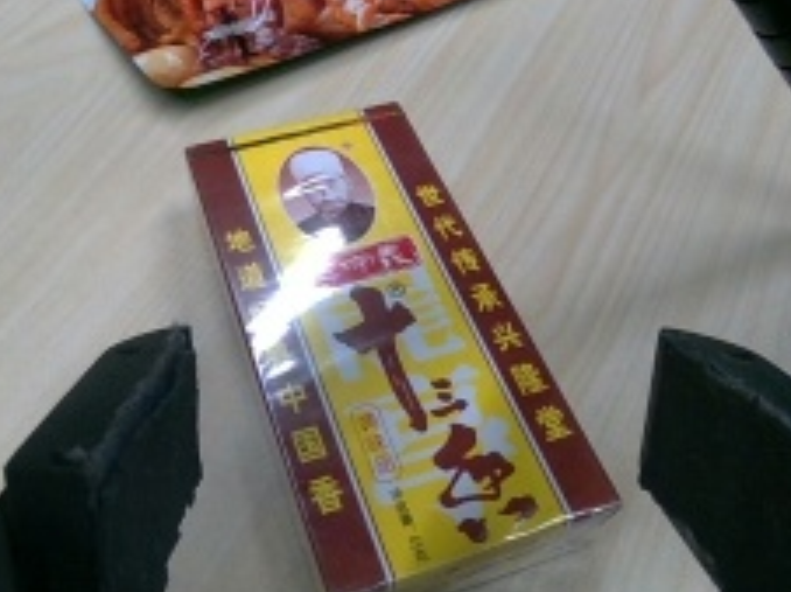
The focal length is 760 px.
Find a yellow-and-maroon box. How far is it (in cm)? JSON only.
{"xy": [453, 485], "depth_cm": 14.5}
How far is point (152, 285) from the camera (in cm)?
19.8
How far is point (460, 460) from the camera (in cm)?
14.7
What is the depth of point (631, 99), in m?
0.246
